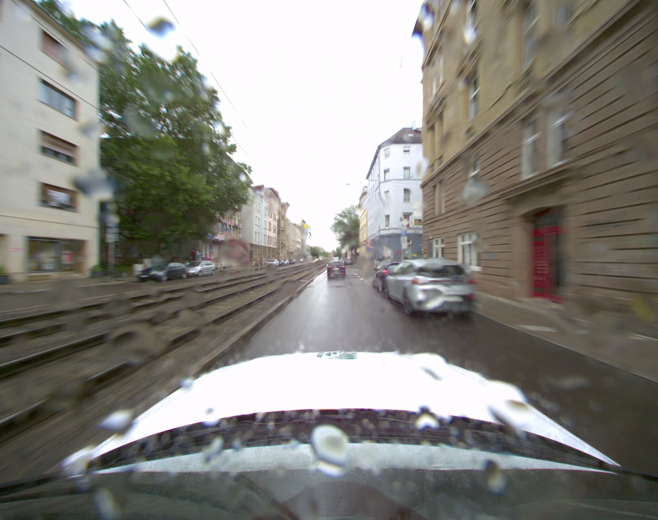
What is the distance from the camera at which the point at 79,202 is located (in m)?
17.7

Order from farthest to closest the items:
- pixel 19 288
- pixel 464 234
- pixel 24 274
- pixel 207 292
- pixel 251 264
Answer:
pixel 251 264
pixel 24 274
pixel 19 288
pixel 464 234
pixel 207 292

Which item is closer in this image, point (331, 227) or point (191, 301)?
point (191, 301)

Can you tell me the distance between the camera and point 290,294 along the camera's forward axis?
418 inches

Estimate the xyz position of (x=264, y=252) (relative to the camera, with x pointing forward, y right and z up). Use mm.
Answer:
(56498, -15813, 1364)

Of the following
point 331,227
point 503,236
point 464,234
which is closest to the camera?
point 503,236

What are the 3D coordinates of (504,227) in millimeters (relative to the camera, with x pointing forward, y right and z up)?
(8959, 6215, 1116)

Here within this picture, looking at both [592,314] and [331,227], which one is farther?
[331,227]

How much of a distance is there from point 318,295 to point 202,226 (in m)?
21.5

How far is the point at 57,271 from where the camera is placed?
16.6 m

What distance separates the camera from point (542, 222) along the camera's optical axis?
790 cm

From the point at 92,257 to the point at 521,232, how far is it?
26792 mm

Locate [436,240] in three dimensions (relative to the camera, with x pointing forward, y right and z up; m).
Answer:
(15.71, 6.59, 1.15)

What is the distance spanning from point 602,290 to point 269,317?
26.1 feet

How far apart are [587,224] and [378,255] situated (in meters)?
29.7

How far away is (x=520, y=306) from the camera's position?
7.45 metres

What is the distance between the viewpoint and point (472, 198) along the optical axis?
1158 centimetres

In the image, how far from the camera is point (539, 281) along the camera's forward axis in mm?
7814

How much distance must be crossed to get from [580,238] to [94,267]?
2740cm

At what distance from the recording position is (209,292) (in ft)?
37.5

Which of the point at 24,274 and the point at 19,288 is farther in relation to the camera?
the point at 24,274

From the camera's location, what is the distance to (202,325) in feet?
19.6

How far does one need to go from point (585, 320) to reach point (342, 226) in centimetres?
6880
